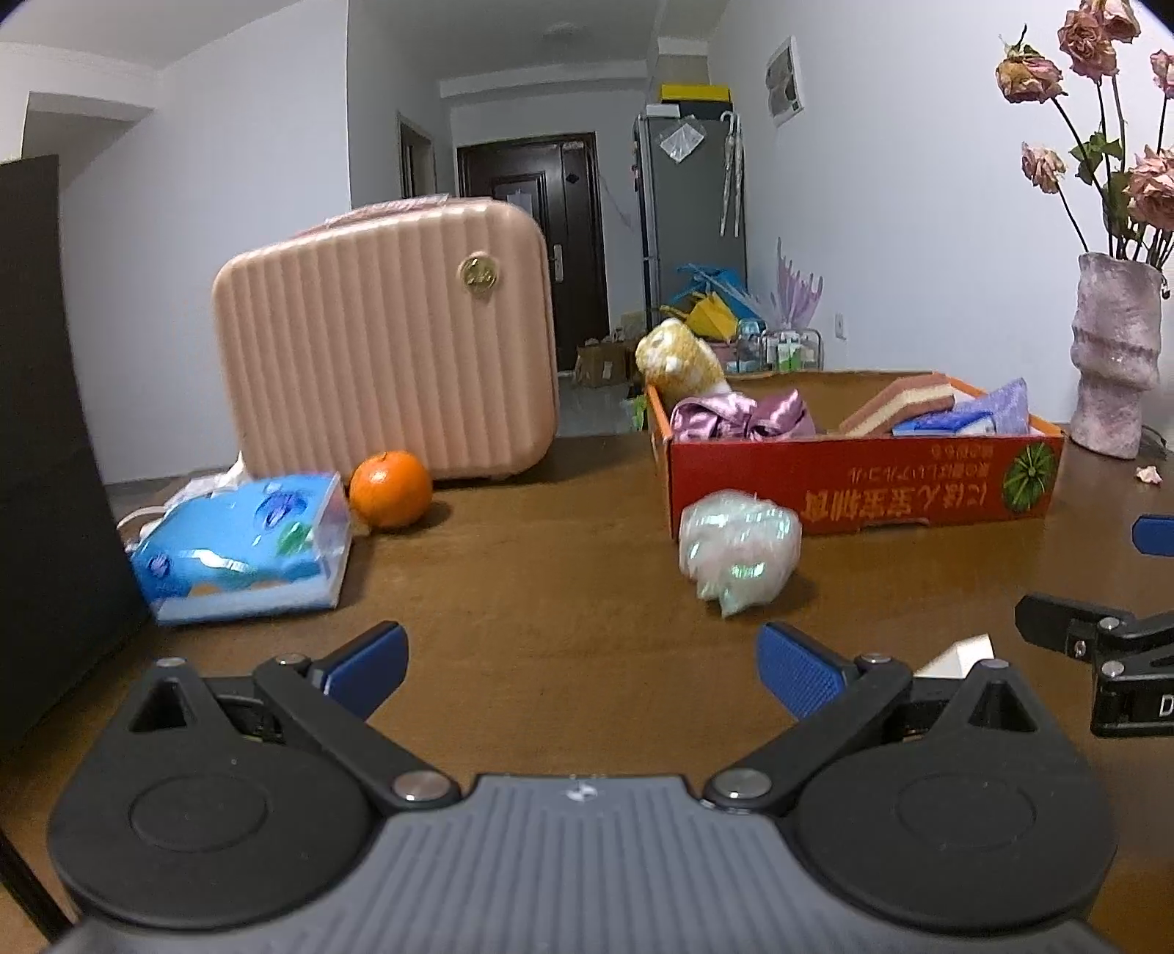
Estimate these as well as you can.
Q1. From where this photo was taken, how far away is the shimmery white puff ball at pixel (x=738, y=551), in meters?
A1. 0.252 meters.

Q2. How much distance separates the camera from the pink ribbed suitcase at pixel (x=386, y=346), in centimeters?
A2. 40.8 centimeters.

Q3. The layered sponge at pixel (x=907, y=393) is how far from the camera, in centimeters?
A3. 39.1 centimeters.

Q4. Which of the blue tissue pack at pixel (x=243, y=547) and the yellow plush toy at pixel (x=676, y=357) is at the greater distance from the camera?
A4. The yellow plush toy.

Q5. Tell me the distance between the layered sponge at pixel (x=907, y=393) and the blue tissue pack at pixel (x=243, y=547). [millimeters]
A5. 492 millimeters.

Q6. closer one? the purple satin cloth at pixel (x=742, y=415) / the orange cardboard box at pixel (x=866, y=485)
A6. The orange cardboard box.

